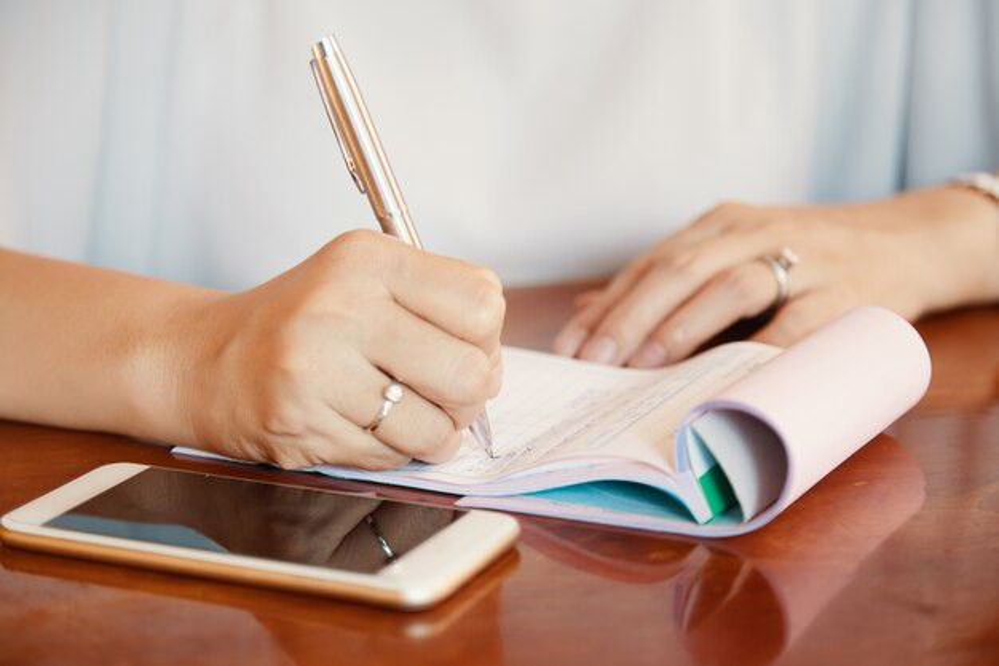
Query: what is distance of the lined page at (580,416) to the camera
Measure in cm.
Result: The lined page at (580,416) is at a depth of 62.2 centimeters.
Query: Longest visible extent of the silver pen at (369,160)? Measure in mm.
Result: The longest side of the silver pen at (369,160) is approximately 128 millimeters.
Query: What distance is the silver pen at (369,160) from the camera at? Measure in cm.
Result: Along the camera's viewing axis, the silver pen at (369,160) is 60.0 centimeters out.
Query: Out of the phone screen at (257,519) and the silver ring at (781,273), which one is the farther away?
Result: Out of the phone screen at (257,519) and the silver ring at (781,273), the one further from the camera is the silver ring.
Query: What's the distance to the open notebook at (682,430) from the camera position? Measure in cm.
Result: The range from the camera to the open notebook at (682,430) is 53.9 centimeters.
